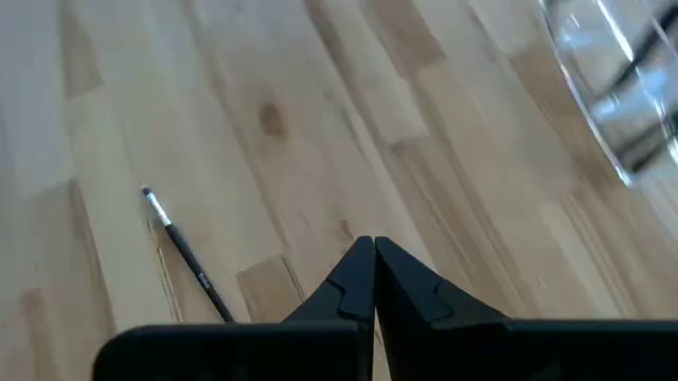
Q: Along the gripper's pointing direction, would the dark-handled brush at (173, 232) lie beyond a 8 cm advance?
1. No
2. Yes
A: 2. Yes
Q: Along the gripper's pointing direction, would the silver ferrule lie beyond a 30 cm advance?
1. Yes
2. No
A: 2. No
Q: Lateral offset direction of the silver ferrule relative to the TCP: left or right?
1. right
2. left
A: 2. left
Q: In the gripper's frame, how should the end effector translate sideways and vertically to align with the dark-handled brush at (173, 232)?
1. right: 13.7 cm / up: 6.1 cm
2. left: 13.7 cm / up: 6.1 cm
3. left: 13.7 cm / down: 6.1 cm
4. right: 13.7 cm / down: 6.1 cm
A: 3. left: 13.7 cm / down: 6.1 cm
